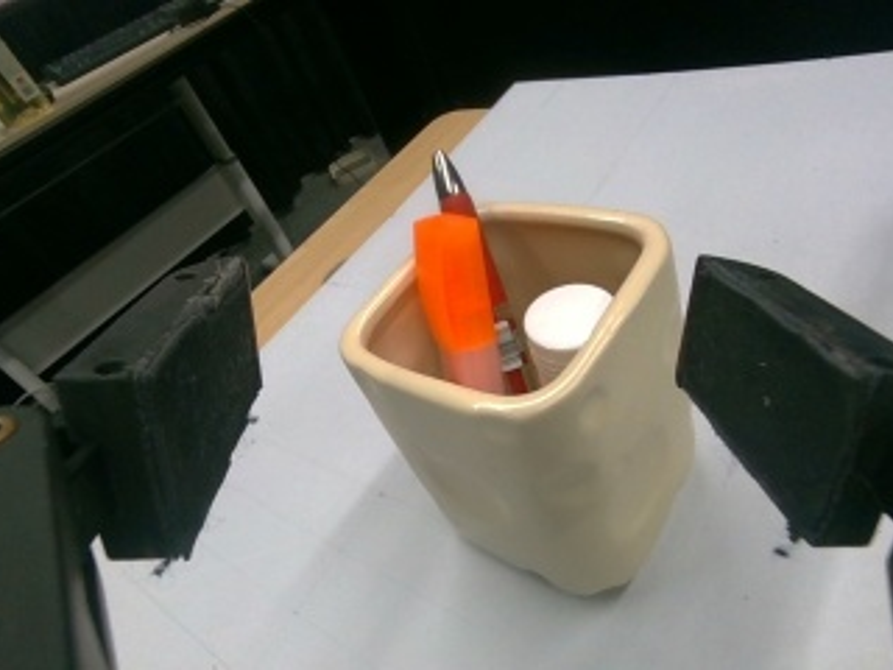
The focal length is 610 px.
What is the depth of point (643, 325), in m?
0.158
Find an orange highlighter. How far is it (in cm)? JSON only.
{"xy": [447, 247], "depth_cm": 18.1}
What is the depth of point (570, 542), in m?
0.177
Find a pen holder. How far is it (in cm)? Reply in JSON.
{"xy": [551, 467], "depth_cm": 15.2}
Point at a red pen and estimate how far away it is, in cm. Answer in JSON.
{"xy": [456, 202], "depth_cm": 19.6}
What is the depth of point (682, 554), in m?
0.211
